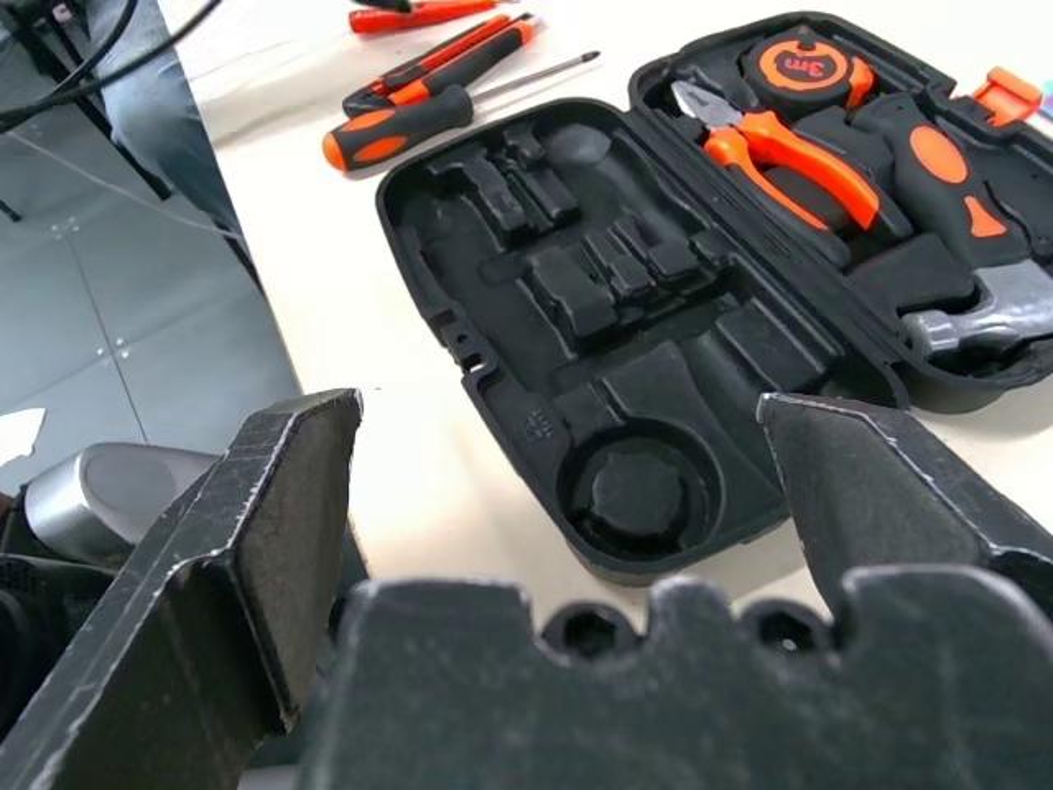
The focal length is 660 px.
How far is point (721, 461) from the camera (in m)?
0.23
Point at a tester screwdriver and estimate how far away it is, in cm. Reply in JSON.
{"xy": [379, 135], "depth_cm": 36.5}
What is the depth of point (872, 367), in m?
0.24
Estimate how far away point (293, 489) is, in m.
0.07
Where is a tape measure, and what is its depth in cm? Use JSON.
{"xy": [798, 73], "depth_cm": 34.0}
